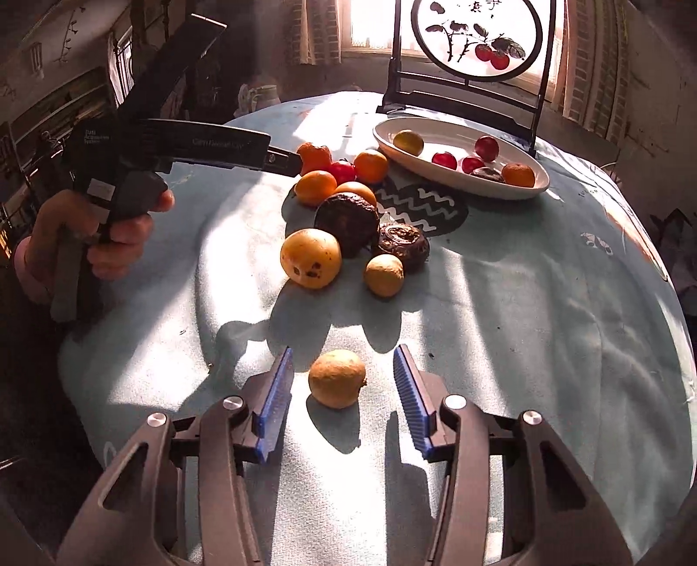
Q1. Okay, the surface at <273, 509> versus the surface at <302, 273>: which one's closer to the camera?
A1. the surface at <273, 509>

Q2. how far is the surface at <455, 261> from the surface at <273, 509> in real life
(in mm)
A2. 203 mm

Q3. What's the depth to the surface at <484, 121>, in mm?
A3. 463 mm

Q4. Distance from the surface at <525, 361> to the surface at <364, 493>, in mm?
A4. 122 mm

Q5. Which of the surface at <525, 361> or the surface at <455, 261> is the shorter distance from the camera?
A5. the surface at <525, 361>

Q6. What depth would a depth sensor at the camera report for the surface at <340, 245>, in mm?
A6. 191 mm

